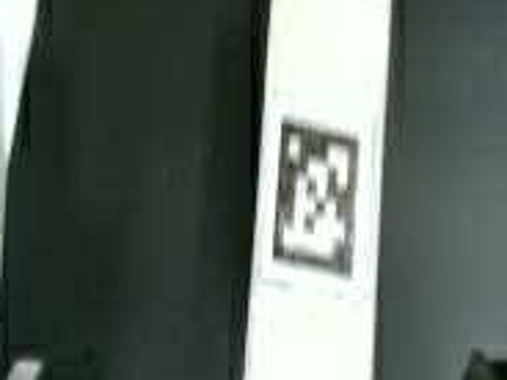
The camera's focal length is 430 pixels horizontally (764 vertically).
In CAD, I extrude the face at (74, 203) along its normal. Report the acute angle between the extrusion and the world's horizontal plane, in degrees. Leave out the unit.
90
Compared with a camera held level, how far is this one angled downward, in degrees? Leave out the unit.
85
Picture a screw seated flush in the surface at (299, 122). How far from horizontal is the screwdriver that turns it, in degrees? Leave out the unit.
87
